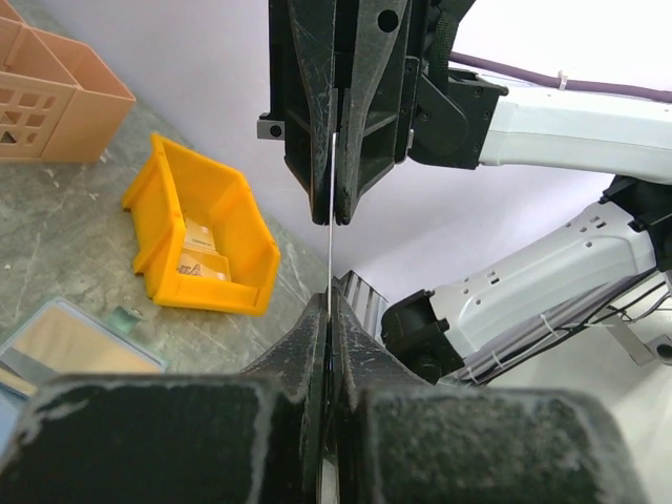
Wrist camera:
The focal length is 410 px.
- measured distance the spot at pixel 332,192 to the spot at pixel 565,167 (meters): 0.254
- Euclidean the spot at pixel 538,334–the spot at pixel 61,416 (meters): 0.762
- Euclidean the spot at pixel 465,92–the spot at pixel 308,235 (meters): 0.488
- depth to the spot at pixel 61,416 (meters): 0.032
- foreground pick, the spot at pixel 465,92 vs the spot at pixel 308,235: spot at pixel 465,92
- farther object (the spot at pixel 133,86 | the spot at pixel 332,192): spot at pixel 133,86
- estimated depth of the spot at pixel 538,334 (meters): 0.690
